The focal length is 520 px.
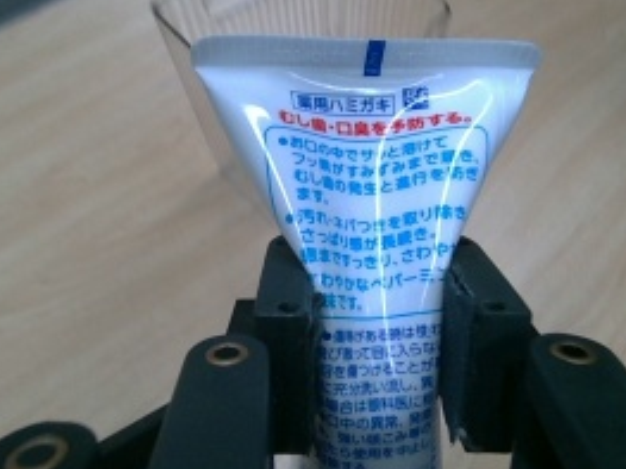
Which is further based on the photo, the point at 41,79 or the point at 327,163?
the point at 41,79

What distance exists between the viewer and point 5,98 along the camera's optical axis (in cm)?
37.5

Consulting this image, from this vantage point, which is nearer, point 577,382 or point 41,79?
point 577,382

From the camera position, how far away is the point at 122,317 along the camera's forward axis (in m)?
0.28

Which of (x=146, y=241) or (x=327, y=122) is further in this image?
(x=146, y=241)

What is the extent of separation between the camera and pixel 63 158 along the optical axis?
13.49 inches

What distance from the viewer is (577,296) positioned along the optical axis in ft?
0.90

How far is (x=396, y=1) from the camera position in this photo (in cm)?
25.5

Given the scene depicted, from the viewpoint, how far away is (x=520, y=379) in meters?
0.08

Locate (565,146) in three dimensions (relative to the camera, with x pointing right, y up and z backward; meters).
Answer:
(0.161, 0.056, -0.329)

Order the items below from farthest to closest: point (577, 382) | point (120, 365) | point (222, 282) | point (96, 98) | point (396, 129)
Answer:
point (96, 98) > point (222, 282) > point (120, 365) > point (396, 129) > point (577, 382)

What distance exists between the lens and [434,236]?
0.09m

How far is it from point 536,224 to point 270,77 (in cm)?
25.3

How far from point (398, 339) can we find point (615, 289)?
0.780ft

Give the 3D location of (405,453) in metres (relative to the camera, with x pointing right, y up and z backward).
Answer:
(0.016, -0.038, -0.089)

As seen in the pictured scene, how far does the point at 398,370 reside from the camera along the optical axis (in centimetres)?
8.8

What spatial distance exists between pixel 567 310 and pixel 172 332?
8.19 inches

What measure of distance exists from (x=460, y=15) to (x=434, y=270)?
0.37 m

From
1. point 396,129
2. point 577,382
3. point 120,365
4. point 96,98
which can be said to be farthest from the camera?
point 96,98

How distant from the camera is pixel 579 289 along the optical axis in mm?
275

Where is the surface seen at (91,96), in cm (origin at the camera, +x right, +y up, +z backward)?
(-15.9, 9.9, -37.2)

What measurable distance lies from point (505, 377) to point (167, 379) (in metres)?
0.21

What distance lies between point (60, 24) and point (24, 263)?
0.726 feet
